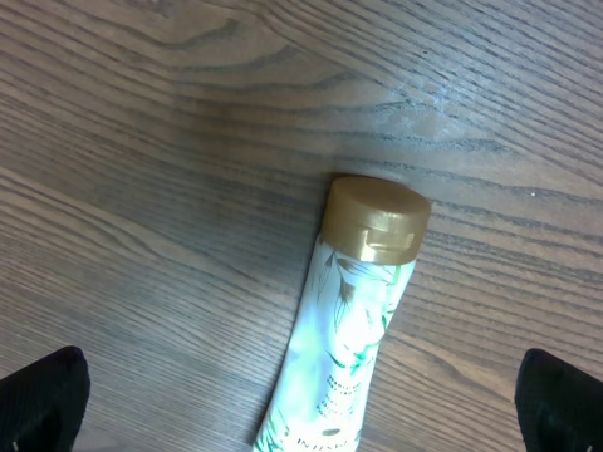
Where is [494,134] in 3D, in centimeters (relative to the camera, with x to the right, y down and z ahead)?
(9.8, -4.6, 20.8)

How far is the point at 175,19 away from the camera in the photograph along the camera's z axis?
19.9cm

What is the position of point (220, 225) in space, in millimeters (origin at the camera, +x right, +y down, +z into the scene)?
(-46, 0, 230)

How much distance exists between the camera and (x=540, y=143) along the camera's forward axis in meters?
0.21

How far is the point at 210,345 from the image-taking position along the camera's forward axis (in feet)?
0.84

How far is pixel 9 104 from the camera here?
216mm

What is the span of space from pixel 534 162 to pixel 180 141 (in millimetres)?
186

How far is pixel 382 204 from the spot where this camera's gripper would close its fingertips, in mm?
104

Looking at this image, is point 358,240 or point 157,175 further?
point 157,175

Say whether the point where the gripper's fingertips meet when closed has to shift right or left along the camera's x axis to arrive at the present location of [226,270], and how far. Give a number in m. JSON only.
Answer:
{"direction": "left", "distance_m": 0.042}

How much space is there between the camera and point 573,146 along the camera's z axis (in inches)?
8.16

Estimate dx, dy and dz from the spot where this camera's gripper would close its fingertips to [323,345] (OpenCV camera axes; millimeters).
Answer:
(13, 26, 110)

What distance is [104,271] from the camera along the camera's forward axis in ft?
0.80

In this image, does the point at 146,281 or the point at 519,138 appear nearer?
the point at 519,138

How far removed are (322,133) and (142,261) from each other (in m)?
0.13

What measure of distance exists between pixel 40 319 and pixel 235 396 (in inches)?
5.28

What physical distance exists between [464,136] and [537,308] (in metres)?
0.11

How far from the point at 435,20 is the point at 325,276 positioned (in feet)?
0.43

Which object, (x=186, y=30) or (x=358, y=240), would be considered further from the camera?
(x=186, y=30)

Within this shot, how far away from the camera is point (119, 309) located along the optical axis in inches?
9.87

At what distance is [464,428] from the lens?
26.4 cm

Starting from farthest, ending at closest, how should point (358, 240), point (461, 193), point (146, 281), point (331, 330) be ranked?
point (146, 281), point (461, 193), point (331, 330), point (358, 240)

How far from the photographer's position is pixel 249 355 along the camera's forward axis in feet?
0.84

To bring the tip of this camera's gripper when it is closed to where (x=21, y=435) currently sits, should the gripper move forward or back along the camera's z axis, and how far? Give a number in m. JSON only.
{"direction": "back", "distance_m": 0.028}

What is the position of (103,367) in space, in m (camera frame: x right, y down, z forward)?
(-0.130, 0.093, 0.265)

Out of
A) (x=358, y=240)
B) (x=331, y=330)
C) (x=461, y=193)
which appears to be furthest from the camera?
(x=461, y=193)

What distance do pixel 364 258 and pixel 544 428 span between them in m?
0.10
